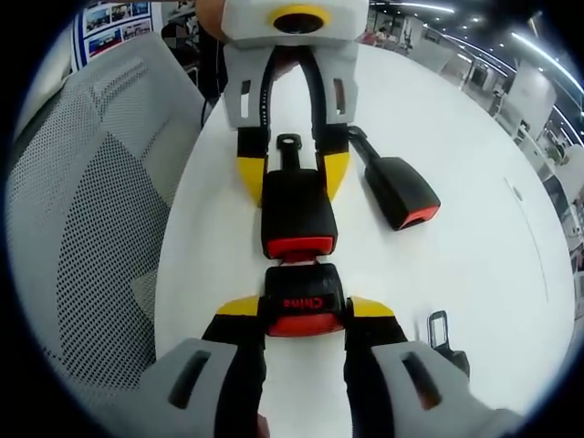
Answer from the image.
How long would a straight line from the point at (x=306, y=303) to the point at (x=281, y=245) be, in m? 0.040 m
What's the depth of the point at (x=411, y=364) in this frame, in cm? 4.6 cm
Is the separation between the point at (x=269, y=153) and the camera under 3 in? No
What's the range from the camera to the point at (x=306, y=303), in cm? 10.5 cm
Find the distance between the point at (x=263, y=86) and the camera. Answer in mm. 101 mm
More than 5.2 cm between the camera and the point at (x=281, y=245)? Yes
